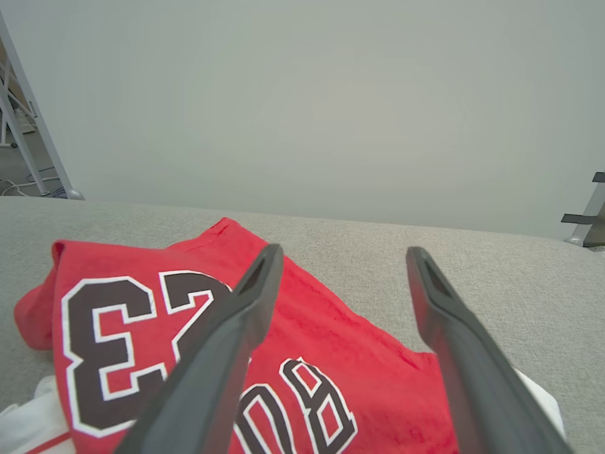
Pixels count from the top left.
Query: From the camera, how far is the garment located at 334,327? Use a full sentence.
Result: Along the camera's viewing axis, the garment located at 334,327 is 23.0 centimetres out.
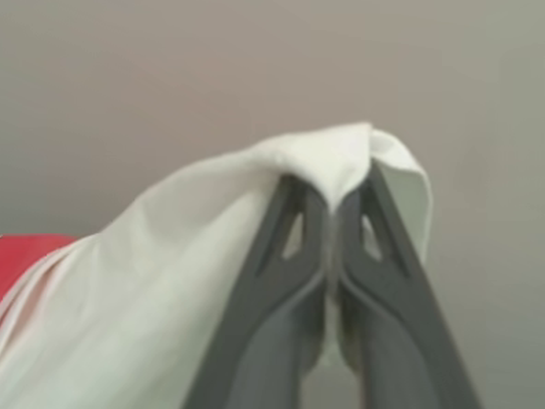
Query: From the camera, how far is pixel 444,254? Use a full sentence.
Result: Along the camera's viewing axis, pixel 444,254 is 44.7 centimetres out.
